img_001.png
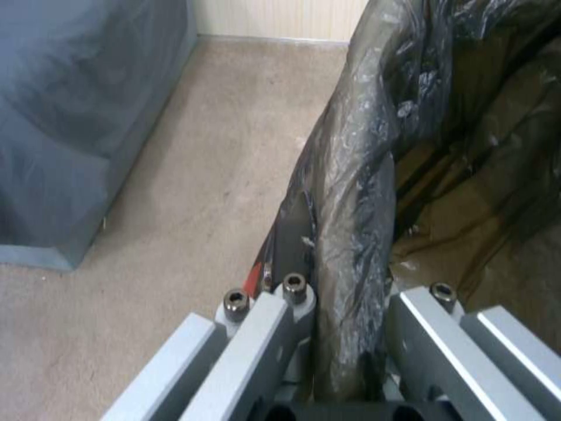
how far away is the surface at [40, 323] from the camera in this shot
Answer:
roughly 20.5 inches
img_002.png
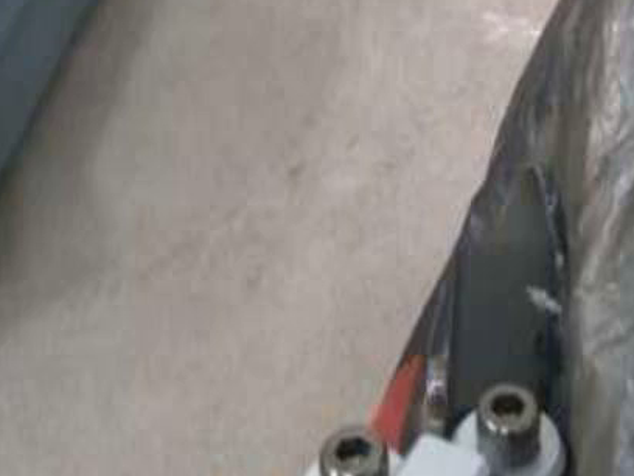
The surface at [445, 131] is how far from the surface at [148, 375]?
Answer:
roughly 11.4 inches
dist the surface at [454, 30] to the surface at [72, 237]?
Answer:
roughly 14.6 inches
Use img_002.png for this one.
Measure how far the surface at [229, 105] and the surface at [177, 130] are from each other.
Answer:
roughly 1.9 inches
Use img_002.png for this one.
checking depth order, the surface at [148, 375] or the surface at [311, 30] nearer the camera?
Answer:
the surface at [148, 375]
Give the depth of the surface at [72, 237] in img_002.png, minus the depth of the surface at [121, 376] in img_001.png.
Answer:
8.3 inches
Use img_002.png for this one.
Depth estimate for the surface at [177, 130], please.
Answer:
roughly 28.6 inches
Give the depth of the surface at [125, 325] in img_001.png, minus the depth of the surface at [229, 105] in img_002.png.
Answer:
-8.5 inches
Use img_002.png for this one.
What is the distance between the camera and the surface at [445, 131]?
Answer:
roughly 26.4 inches
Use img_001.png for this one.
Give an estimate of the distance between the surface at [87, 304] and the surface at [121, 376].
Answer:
roughly 5.5 inches
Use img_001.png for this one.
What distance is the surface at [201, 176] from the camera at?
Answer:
roughly 27.5 inches
